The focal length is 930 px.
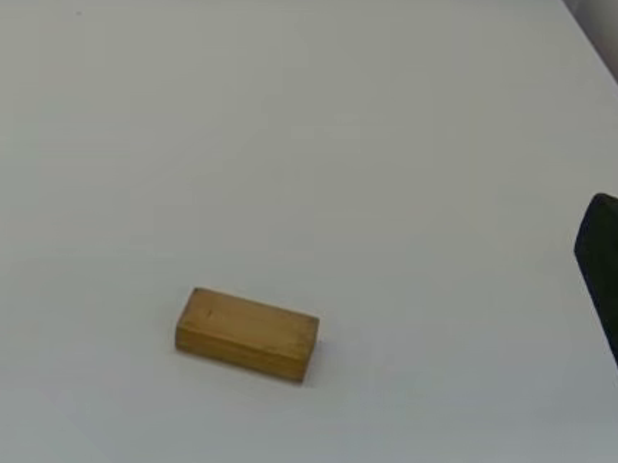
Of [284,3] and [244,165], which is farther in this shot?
[284,3]

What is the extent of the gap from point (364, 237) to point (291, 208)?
40 mm

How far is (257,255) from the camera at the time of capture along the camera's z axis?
43.8cm

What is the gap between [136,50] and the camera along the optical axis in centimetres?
58.0

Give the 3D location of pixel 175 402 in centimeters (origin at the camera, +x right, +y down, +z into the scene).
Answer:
(-5.4, 6.8, 36.1)

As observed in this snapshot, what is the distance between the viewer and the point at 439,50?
61.4cm

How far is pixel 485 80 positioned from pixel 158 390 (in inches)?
12.47

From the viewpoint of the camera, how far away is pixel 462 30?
0.638 metres

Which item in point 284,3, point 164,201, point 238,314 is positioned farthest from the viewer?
point 284,3

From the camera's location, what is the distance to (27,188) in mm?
459

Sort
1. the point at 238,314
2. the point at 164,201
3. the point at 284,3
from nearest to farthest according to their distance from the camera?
the point at 238,314 → the point at 164,201 → the point at 284,3

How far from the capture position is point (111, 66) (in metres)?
0.562

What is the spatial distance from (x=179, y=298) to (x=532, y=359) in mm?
150

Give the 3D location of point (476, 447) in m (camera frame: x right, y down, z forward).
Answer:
(0.061, 0.082, 0.363)

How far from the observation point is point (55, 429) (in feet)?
1.124

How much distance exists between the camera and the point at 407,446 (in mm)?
360

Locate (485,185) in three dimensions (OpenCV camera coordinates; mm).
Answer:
(87, -23, 502)

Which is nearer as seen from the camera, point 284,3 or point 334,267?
point 334,267

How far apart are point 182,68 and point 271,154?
10.3 cm

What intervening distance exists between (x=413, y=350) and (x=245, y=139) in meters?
0.170

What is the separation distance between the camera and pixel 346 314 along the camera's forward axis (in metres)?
0.413

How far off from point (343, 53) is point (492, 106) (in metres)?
0.098
